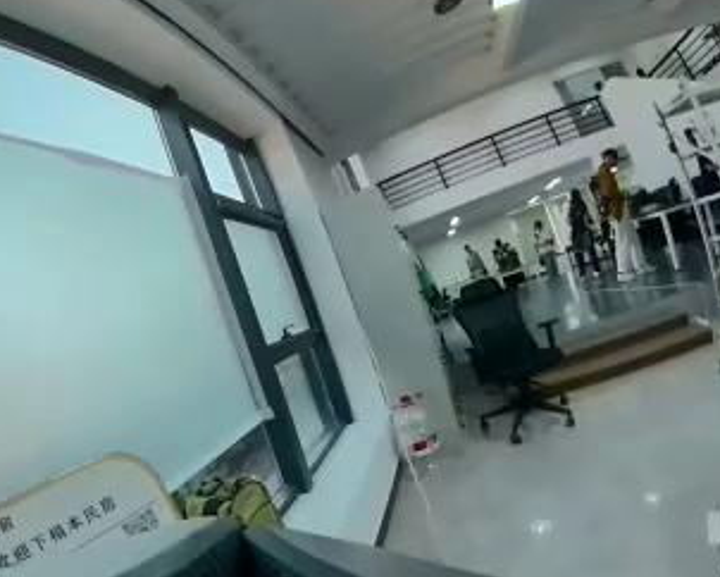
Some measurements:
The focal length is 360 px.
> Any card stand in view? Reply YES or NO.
YES
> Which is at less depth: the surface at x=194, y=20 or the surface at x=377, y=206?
the surface at x=194, y=20
